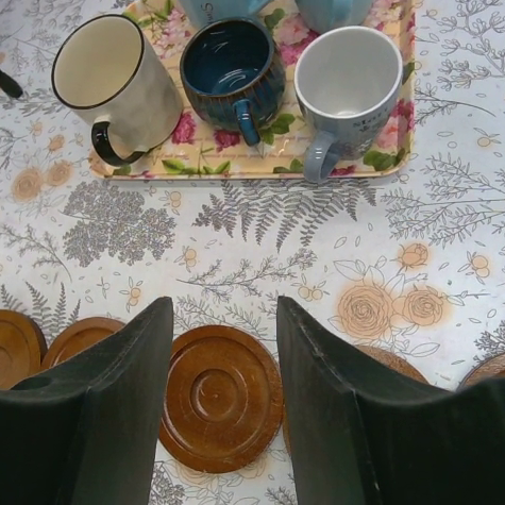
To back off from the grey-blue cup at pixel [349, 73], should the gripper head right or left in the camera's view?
left
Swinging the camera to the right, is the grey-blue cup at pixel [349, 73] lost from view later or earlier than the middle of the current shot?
later
